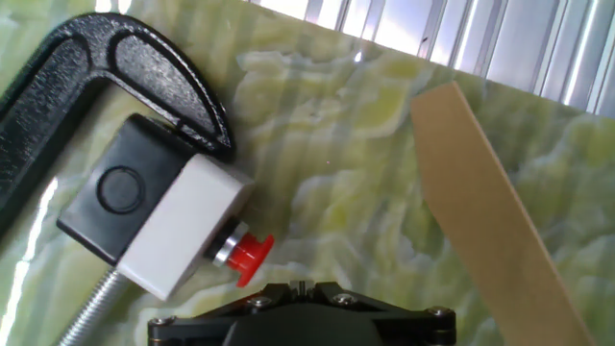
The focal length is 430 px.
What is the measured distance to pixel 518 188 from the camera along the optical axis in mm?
299

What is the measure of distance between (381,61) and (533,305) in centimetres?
17.3

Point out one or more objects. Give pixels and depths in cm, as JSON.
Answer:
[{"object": "small white box", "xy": [182, 237], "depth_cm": 22.1}, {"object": "narrower strip", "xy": [490, 221], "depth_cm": 23.0}, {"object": "tiny red button", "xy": [252, 259], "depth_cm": 24.5}]

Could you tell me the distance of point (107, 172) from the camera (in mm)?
221

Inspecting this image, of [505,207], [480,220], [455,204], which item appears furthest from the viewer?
[455,204]

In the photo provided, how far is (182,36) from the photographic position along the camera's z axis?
28.9 centimetres

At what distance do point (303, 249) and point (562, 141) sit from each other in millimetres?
192

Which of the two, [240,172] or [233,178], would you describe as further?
[240,172]

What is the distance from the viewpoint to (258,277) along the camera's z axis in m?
0.294

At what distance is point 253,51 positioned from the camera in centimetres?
29.2

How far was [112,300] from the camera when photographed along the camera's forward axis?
28.1 cm

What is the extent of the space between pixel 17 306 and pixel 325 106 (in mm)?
245

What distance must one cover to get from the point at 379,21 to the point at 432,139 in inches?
3.55

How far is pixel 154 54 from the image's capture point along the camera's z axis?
273 mm

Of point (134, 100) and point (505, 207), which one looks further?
point (134, 100)

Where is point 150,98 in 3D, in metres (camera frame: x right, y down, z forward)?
(-0.099, -0.044, 0.269)

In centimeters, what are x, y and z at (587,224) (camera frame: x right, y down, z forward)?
(19.1, 3.8, 30.0)

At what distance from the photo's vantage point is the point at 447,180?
264 millimetres
